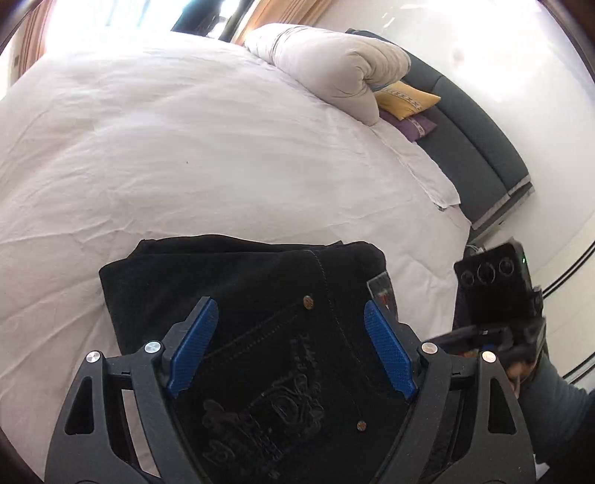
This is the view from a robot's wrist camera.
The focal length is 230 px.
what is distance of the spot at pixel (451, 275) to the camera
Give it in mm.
606 mm
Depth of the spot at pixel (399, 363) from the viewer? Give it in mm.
70 mm
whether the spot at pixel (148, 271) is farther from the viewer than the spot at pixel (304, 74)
No
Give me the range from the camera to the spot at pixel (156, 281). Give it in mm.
143 mm
